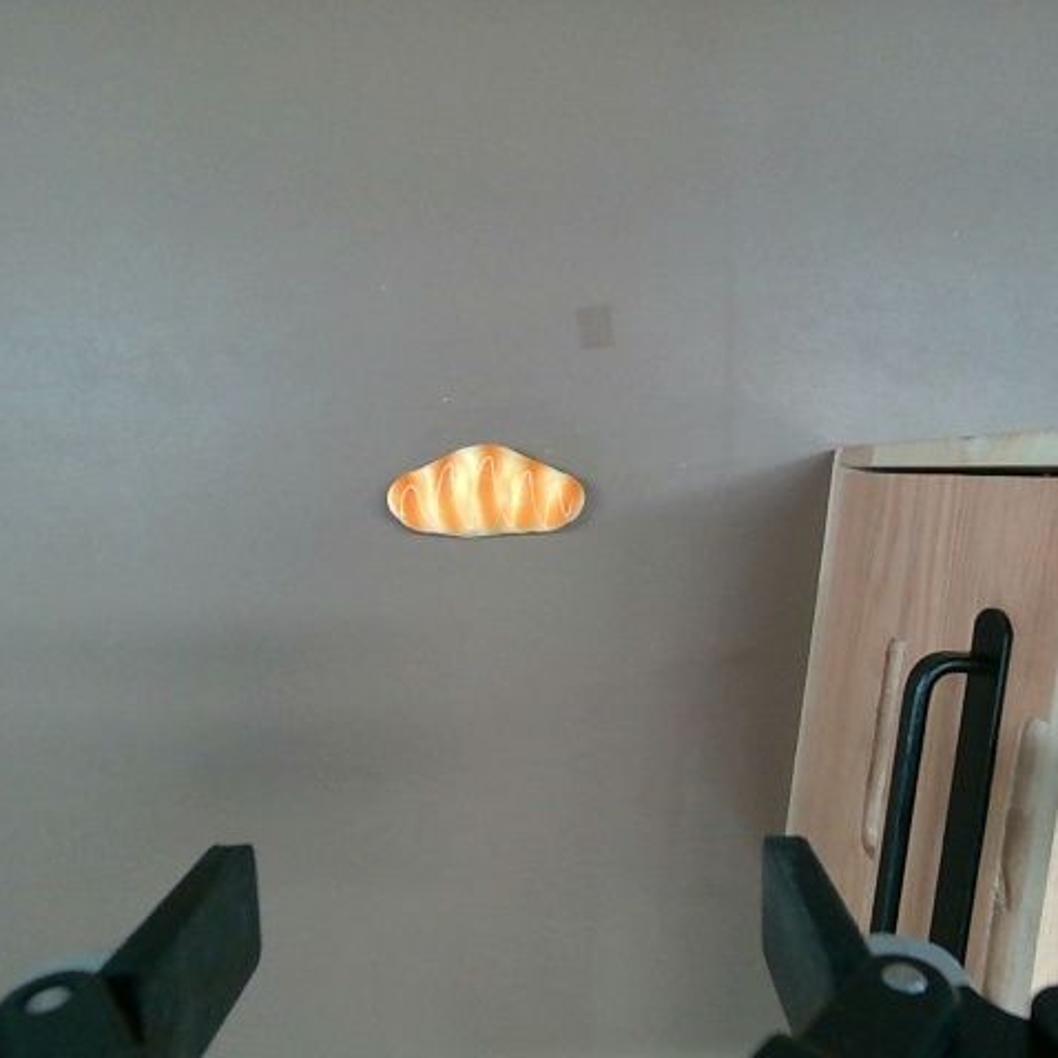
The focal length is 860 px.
Input: how wide is the small toy croissant at (485, 492), more than 0.049 meters?
Output: yes
Input: Could you tell me how long the small toy croissant at (485, 492) is in the real world?
Output: 0.136 meters
Input: Please compare the small toy croissant at (485, 492) and the long slim black handle at (952, 771) and say which is nearer to the camera.
Output: the long slim black handle
Input: How far is the top drawer at (926, 660) from me, looking through this camera?
Output: 0.363 meters
